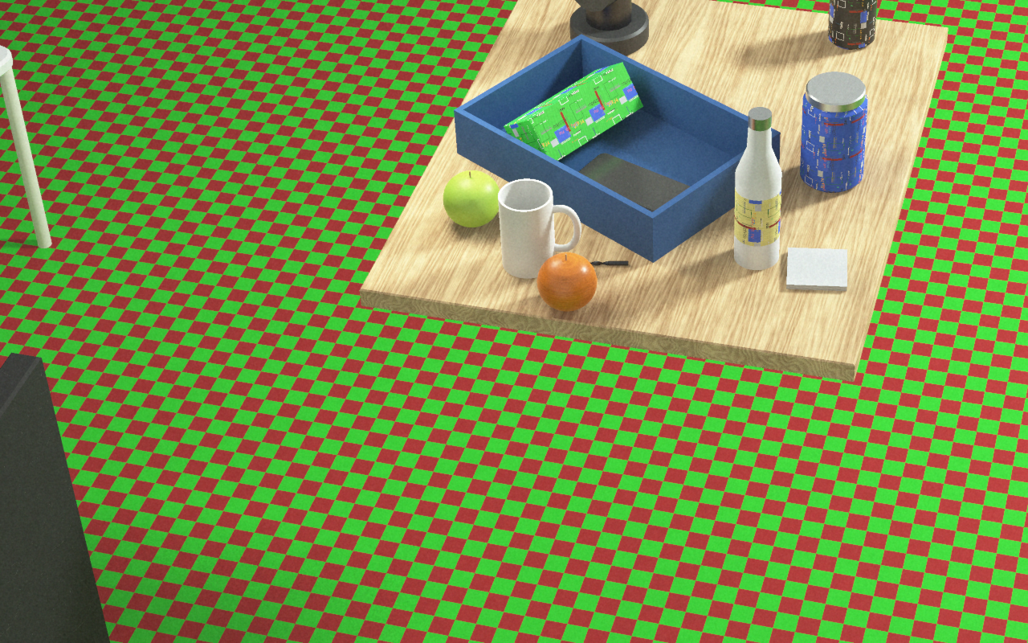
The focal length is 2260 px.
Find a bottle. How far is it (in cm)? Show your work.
Pixel: (757, 197)
Opposite edges: (735, 188), (780, 188)
Apparent size = 780 - 735 = 45 px
Actual size ≈ 5.9 cm
Distance from the camera = focal length · actual size / apparent size = 2260 · 5.9 / 45 = 296.3 cm
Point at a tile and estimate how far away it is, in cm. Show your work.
Pixel: (817, 269)
Opposite edges: (787, 268), (846, 270)
Apparent size = √((846 - 787)² + (270 - 268)²) = 59 px
Actual size ≈ 7.8 cm
Distance from the camera = focal length · actual size / apparent size = 2260 · 7.8 / 59 = 298.8 cm
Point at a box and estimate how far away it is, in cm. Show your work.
Pixel: (577, 112)
Opposite edges: (560, 91), (590, 139)
Apparent size = √((590 - 560)² + (139 - 91)²) = 57 px
Actual size ≈ 7.9 cm
Distance from the camera = focal length · actual size / apparent size = 2260 · 7.9 / 57 = 313.2 cm
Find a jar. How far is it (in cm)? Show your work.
Pixel: (834, 132)
Opposite edges: (831, 192), (836, 72)
Apparent size = √((836 - 831)² + (192 - 72)²) = 120 px
Actual size ≈ 16.6 cm
Distance from the camera = focal length · actual size / apparent size = 2260 · 16.6 / 120 = 312.6 cm
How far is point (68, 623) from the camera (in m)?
3.008
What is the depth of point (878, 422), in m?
4.107
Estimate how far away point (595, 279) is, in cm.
293.5
